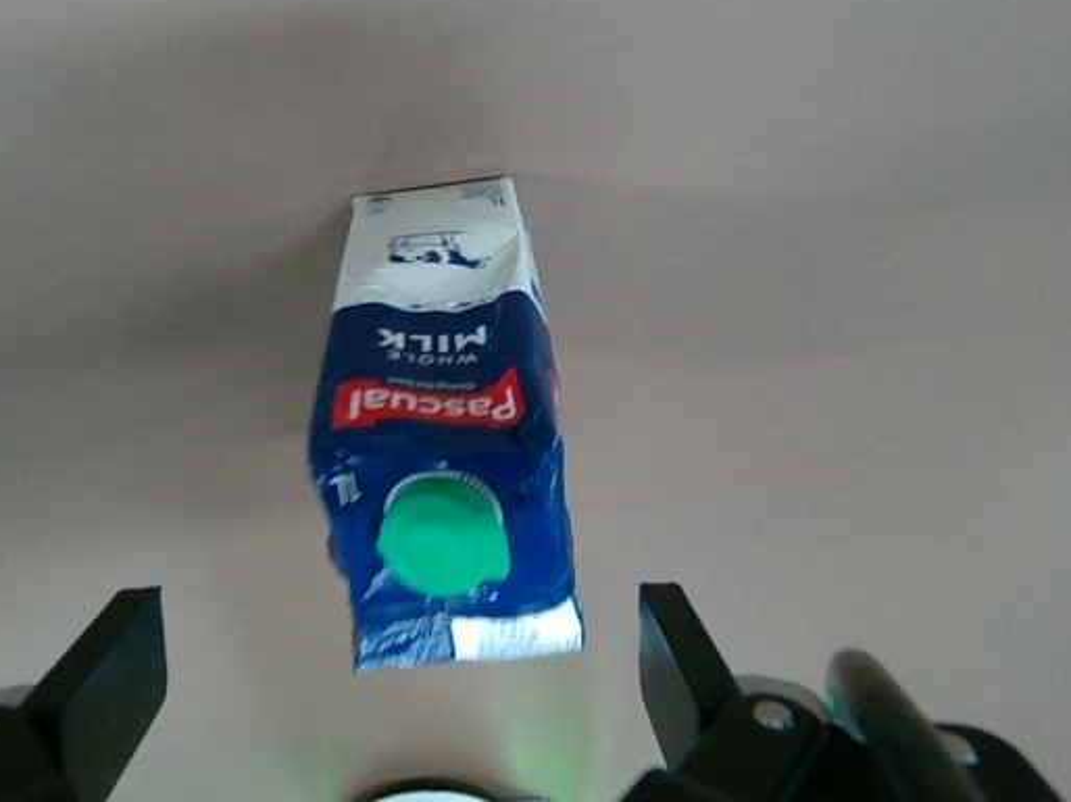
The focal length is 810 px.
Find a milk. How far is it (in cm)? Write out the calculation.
Location: (440, 425)
Edge pixels: (308, 440), (559, 412)
Span in the image = √((559 - 308)² + (440 - 412)²) = 253 px
Actual span ≈ 7.2 cm
Depth = focal length × actual span / span in the image = 810 × 7.2 / 253 = 23.1 cm
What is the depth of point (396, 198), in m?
0.369
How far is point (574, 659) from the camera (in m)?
0.521
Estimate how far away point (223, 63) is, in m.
0.351
